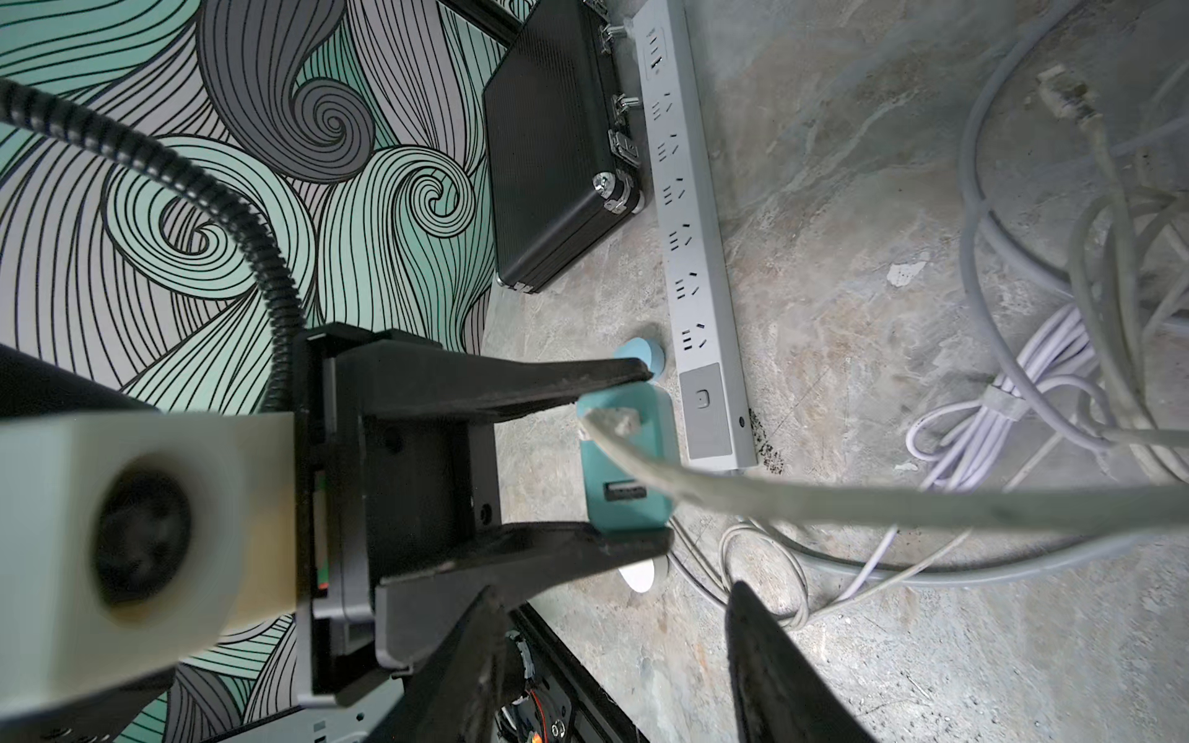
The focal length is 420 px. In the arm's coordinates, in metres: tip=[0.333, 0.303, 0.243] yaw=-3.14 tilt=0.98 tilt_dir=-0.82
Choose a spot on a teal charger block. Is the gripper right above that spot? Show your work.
Teal charger block: at (625, 506)
Where the gripper would land: (882, 513)
Error right in the image ~ -0.015 m
Error up in the image ~ 0.018 m
Image right, in the arm's axes = (cos(yaw), sin(yaw)) = (cos(-3.14), sin(-3.14)) = (-1.000, -0.002)
Image up, in the arm's axes = (-sin(yaw), cos(yaw)) = (0.002, -1.000)
Move = error right * image right + error up * image up = -0.015 * (-1.000, -0.002) + 0.018 * (0.002, -1.000) = (0.015, -0.018) m
New position = tip + move = (0.333, 0.303) + (0.015, -0.018) = (0.348, 0.285) m
Distance to move = sqrt(0.015**2 + (-0.018)**2) = 0.023 m
Lined up (within 0.02 m)? 0.023 >= 0.02, so no
